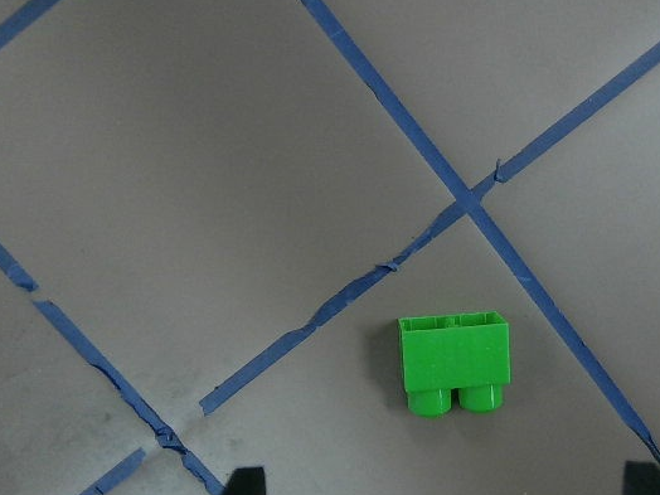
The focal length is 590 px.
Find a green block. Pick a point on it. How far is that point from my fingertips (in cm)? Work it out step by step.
Where the fingertips would meet: at (441, 477), depth ≈ 16.0 cm
Green block: at (461, 349), depth ≈ 33.8 cm
Forward = object depth - fingertip depth = 33.8 - 16.0 = 17.8 cm
Right of the fingertips ≈ 2.5 cm
Down from the fingertips ≈ -1.0 cm
Total distance = √(forward² + right² + down²) = √(17.8² + 2.5² + (-1.0)²) = 18.0 cm
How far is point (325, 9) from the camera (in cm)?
33.7
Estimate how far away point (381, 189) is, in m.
0.35
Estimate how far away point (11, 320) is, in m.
0.35
